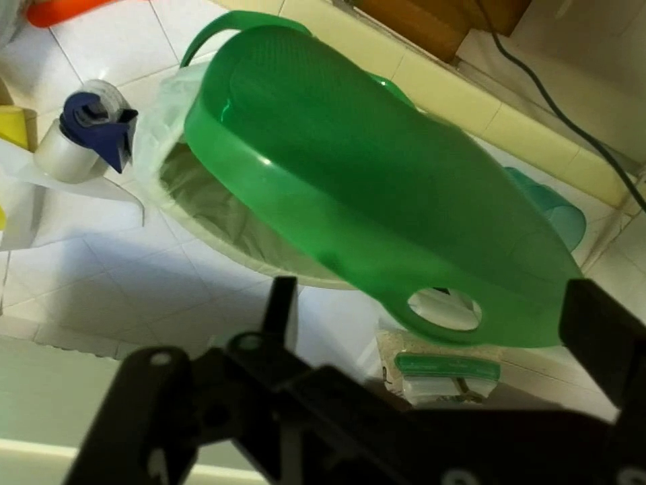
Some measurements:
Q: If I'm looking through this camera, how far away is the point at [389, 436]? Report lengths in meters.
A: Approx. 0.078 m
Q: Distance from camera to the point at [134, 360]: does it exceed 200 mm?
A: No
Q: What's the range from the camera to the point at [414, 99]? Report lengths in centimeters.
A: Approx. 62.0 cm
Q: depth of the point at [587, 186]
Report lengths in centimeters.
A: Approx. 72.3 cm
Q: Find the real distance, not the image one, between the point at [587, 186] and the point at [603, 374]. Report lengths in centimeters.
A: Approx. 67.9 cm
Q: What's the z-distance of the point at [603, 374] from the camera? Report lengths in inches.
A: Approx. 5.3 in
